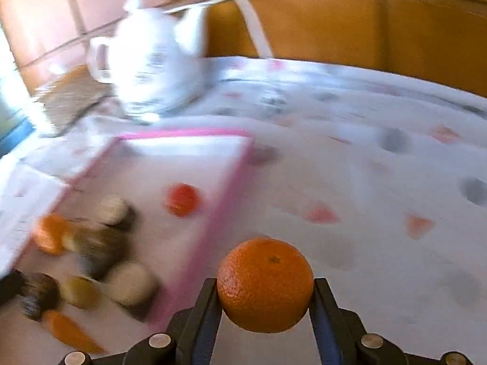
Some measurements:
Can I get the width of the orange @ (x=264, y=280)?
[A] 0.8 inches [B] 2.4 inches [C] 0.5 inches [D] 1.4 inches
D

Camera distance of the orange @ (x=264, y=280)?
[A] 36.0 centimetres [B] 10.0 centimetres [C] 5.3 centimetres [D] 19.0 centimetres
B

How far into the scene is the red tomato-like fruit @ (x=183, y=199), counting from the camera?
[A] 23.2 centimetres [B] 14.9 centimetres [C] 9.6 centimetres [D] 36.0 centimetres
A

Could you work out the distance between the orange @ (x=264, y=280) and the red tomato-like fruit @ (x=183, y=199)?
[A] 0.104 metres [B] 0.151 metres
B

